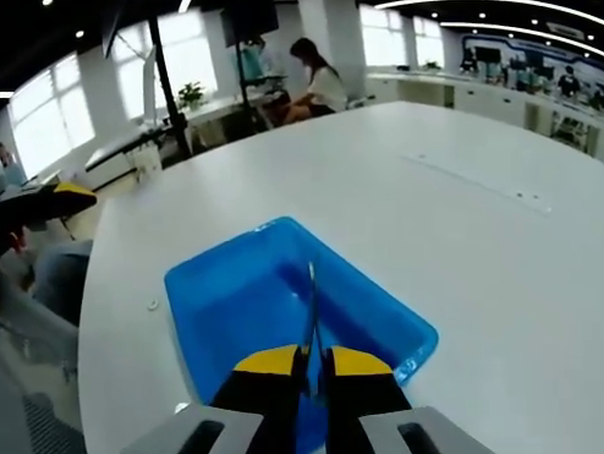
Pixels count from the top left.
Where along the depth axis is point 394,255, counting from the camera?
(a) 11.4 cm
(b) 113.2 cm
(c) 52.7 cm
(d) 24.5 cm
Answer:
d
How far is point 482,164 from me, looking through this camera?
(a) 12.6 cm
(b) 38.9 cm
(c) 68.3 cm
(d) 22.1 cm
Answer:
b
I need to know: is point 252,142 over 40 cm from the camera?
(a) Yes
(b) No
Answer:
a
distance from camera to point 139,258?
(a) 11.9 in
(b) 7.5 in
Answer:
a
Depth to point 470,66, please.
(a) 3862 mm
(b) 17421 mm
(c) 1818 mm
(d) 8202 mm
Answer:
a
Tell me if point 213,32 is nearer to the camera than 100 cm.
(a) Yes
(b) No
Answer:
b
